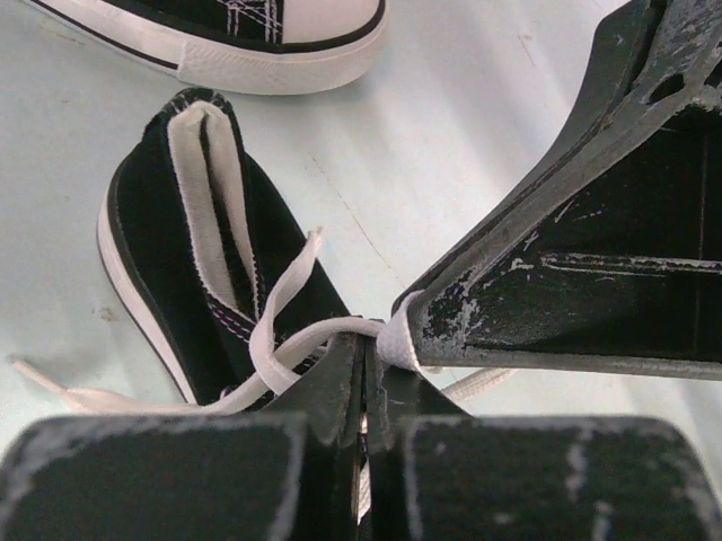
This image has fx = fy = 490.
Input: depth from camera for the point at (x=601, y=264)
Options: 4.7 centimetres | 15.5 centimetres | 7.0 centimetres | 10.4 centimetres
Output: 10.4 centimetres
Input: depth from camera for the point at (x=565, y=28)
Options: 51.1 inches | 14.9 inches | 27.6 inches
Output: 14.9 inches
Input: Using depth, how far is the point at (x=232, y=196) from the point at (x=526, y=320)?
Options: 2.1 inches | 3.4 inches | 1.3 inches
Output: 3.4 inches
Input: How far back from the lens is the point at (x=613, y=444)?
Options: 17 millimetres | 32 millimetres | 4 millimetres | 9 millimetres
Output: 32 millimetres
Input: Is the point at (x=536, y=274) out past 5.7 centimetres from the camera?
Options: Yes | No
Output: Yes
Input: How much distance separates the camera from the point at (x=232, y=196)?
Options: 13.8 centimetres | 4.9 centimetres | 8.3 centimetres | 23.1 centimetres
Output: 13.8 centimetres
